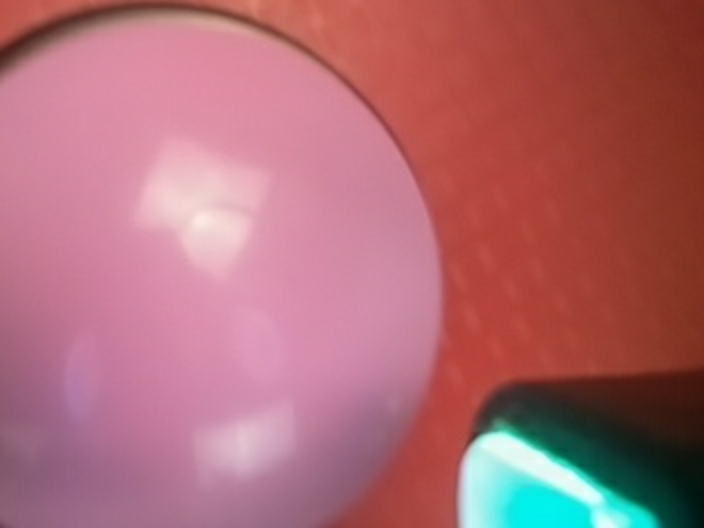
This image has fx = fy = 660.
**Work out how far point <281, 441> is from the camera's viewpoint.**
Estimated at 8.5 cm.

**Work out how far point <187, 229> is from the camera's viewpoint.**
Estimated at 7.7 cm.

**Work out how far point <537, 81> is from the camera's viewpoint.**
Estimated at 13.3 cm.

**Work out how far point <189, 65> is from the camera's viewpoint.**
Estimated at 7.7 cm.

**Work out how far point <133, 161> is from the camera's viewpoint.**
Estimated at 7.5 cm.

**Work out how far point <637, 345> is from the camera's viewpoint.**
Estimated at 14.6 cm.

